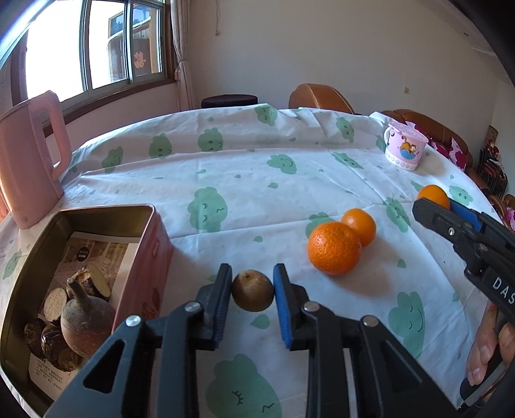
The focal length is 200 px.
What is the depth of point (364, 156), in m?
0.338
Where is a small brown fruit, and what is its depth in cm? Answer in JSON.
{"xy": [253, 295], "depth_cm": 10.5}
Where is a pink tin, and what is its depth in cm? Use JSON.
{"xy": [154, 244], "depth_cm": 13.3}
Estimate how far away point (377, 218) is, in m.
0.201
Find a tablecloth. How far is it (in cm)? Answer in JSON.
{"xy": [245, 179], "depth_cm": 25.5}
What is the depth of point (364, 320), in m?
0.064
